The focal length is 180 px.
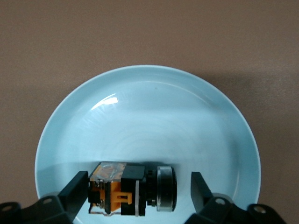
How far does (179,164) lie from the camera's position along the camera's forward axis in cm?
15.9

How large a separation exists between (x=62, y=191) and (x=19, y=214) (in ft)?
0.079

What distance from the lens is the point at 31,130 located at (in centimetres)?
16.5

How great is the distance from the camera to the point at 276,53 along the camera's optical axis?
0.501ft

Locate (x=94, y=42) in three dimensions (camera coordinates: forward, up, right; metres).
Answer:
(0.155, 0.062, -0.048)

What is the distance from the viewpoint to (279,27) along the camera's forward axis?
0.150 meters

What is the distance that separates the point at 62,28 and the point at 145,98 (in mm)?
93

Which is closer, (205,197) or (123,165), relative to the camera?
(205,197)

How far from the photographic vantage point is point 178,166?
15.9 centimetres

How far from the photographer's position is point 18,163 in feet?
0.552

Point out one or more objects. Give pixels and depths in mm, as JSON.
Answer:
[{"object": "orange switch", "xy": [132, 189], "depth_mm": 133}]

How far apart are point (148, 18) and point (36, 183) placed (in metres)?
0.166

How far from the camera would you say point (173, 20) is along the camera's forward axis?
0.497ft

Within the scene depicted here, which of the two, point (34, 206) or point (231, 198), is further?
point (231, 198)

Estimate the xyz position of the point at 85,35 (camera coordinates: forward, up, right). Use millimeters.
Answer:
(154, 68, -56)

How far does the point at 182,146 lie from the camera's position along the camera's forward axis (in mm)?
156

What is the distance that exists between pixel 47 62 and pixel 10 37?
3.7 cm
